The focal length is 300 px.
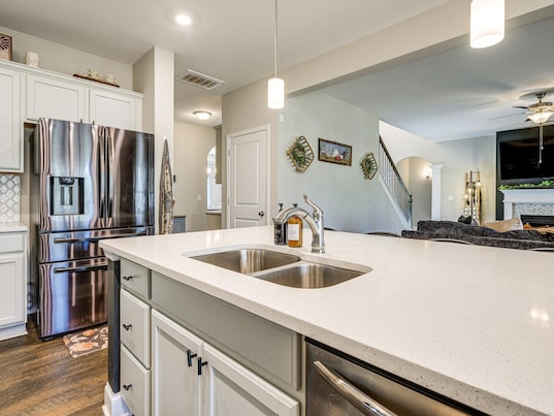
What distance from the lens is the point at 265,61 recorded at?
11.8 ft

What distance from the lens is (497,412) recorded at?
394mm

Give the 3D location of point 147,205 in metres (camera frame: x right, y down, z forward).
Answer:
(-1.27, -0.02, 3.05)

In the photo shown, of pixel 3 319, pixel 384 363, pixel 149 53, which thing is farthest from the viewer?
pixel 149 53

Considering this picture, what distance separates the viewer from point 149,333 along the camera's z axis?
4.38ft

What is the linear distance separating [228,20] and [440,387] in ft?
10.3

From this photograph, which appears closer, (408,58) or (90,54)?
(408,58)

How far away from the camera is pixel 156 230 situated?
3.18 metres

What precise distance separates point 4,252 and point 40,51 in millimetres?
2036

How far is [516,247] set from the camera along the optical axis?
185cm

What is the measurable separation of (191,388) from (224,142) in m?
4.03

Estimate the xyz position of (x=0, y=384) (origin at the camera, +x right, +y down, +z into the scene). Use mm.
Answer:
(-1696, 1084, 1987)

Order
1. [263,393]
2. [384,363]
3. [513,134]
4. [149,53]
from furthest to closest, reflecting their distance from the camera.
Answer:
[513,134] → [149,53] → [263,393] → [384,363]

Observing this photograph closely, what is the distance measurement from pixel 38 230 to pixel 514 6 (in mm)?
4027

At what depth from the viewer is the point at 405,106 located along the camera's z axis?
515 cm

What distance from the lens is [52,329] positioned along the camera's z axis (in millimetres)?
2583

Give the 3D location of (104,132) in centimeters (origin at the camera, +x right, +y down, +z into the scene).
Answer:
(-153, -68, 279)

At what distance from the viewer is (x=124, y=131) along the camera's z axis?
2897mm

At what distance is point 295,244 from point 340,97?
12.7 feet

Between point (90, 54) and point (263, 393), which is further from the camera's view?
point (90, 54)

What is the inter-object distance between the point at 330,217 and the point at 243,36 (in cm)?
272

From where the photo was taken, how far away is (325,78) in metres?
3.33
